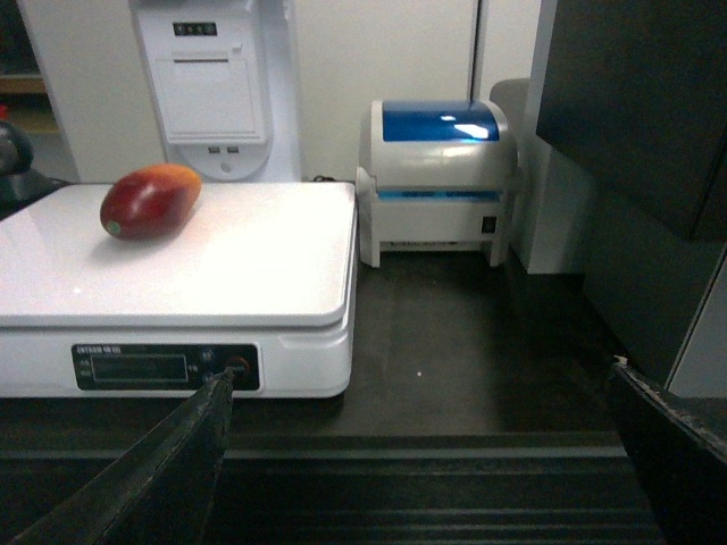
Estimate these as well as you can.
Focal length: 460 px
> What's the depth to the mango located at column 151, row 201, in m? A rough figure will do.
about 0.38 metres
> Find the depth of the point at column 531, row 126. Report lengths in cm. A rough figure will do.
about 52 centimetres
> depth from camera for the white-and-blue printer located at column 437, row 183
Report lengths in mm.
about 501 millimetres
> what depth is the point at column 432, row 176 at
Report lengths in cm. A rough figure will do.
about 50 centimetres
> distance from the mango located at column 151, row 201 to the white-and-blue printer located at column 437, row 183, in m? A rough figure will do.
about 0.29 metres
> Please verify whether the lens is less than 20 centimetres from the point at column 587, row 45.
no
